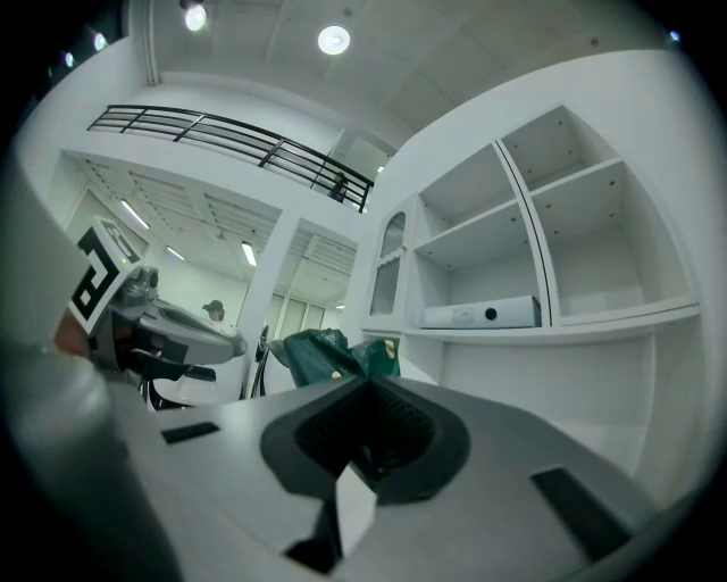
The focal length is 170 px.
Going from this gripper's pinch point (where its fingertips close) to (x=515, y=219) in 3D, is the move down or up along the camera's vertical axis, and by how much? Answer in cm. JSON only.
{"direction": "up", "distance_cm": 24.4}

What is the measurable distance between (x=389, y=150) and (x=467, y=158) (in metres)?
3.385

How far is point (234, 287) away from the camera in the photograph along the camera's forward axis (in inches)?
172.38

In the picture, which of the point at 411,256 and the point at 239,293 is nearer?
the point at 411,256

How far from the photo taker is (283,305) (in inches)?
225.09

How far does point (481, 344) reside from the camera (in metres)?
0.522

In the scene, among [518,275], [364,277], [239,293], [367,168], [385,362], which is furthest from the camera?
[239,293]

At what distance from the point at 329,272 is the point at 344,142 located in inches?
110.11

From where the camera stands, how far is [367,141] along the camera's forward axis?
2848 millimetres

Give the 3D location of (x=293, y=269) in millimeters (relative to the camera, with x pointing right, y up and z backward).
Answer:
(-1720, 447, -3739)

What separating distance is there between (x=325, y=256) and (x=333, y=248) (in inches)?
14.18

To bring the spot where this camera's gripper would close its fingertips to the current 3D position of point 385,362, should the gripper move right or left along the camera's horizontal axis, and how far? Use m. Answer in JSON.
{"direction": "right", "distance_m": 0.019}

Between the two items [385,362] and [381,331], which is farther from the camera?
[381,331]

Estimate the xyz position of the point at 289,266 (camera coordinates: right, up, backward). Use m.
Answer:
(-1.761, 0.508, -3.584)

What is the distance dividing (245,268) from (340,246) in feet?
11.351

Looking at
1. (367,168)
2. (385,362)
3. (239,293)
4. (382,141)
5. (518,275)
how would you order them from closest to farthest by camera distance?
(385,362) < (518,275) < (382,141) < (367,168) < (239,293)

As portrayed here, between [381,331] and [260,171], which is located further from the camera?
[260,171]

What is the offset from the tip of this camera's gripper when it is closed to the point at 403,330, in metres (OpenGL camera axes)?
(0.123, -0.081, -0.439)

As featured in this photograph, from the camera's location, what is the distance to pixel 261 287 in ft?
5.135

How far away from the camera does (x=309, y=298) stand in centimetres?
567.6

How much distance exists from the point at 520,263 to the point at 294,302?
6.384 meters

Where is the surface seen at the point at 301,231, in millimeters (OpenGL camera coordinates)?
(-950, 826, -2273)

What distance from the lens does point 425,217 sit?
0.725 m

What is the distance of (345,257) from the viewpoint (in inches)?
111.26

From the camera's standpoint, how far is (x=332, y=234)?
205.5cm

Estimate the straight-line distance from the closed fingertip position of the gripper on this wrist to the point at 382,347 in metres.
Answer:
0.024

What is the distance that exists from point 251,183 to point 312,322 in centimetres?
514.9
